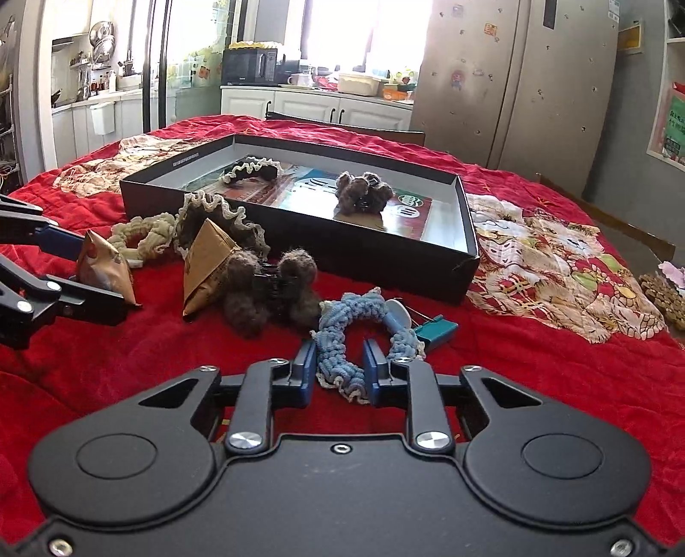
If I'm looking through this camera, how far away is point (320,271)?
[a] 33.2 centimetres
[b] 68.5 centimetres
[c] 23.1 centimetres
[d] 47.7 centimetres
[c] 23.1 centimetres
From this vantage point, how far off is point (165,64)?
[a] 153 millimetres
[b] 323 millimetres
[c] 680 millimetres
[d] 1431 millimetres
[d] 1431 millimetres
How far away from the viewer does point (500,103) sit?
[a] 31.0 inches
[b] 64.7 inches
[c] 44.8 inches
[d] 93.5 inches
[c] 44.8 inches
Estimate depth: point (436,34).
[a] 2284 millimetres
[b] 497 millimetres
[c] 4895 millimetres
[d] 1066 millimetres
[d] 1066 millimetres
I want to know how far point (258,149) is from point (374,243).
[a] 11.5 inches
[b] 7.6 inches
[a] 11.5 inches
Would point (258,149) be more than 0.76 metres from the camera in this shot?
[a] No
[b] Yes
[a] No
